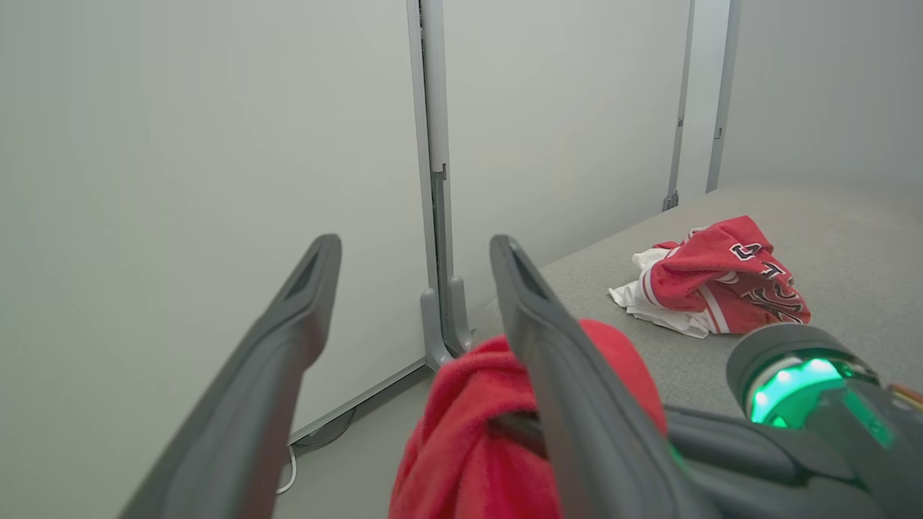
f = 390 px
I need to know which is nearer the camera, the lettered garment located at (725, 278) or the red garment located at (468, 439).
the red garment
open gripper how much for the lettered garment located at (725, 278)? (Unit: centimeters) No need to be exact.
~12 centimeters
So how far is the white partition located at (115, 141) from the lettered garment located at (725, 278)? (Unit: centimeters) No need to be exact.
~72 centimeters
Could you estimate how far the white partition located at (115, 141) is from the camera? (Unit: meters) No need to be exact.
~0.47 meters
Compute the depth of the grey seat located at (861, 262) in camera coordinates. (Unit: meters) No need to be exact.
~0.54 meters
